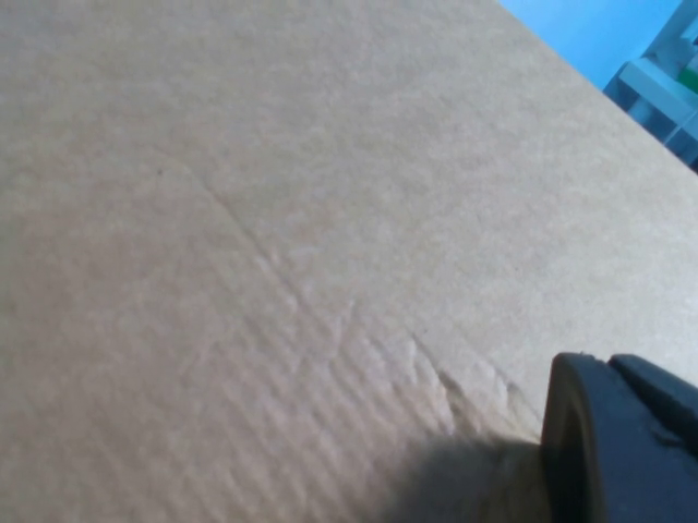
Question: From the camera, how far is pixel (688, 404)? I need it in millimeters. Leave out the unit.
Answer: 93

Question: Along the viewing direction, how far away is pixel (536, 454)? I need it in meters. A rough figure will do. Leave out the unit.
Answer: 0.13

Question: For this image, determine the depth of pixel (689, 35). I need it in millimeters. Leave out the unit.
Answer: 1213

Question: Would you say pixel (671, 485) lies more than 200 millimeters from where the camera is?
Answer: no

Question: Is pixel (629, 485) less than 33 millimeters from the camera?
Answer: no

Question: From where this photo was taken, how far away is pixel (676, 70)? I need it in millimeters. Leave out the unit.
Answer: 1220

